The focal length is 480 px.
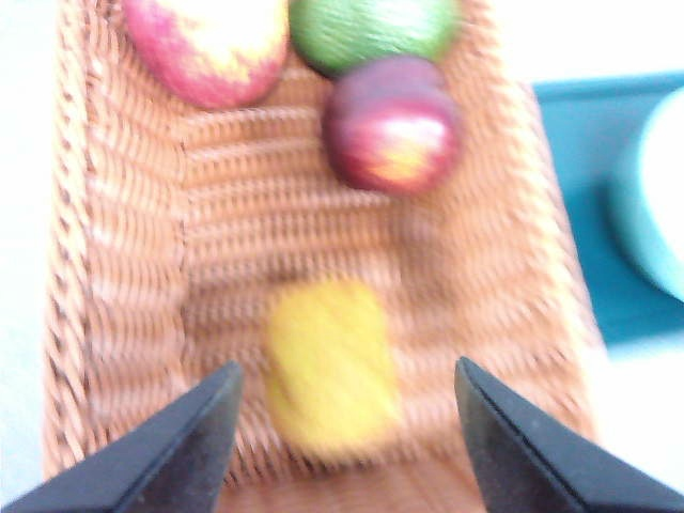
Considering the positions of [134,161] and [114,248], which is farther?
[134,161]

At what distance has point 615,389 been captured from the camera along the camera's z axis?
25.0 centimetres

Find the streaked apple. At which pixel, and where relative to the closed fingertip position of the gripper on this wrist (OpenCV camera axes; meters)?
(208, 48), offset (-0.060, -0.117, 0.080)

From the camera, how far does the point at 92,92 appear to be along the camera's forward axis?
200 mm

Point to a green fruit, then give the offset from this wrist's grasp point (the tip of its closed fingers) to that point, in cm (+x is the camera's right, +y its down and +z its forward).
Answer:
(369, 27), offset (0.8, -13.5, 9.9)

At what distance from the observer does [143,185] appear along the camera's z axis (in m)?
0.22

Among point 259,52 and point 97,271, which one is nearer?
point 97,271

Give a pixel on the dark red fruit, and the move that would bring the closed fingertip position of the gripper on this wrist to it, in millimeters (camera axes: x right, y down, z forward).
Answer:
(392, 124), offset (17, -85, 79)

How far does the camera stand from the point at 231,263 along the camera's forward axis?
23.5 cm

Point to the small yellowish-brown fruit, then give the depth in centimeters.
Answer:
(329, 369), 17.9 centimeters

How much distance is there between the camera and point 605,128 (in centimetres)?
28.7

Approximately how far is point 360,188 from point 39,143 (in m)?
0.17

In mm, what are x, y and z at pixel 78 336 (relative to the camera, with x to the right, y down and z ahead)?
(-96, 28, 173)

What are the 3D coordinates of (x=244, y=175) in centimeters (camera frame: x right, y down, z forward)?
(-5.4, -4.1, 24.7)

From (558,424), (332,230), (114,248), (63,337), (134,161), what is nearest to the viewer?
(558,424)

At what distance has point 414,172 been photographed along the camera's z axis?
0.21 metres

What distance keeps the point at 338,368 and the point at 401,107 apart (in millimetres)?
109

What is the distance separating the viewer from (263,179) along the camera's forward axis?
24.8cm

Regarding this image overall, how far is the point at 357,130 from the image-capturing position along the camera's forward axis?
0.21m

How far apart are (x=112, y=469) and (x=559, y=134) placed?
28.0 centimetres

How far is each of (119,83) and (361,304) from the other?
145mm
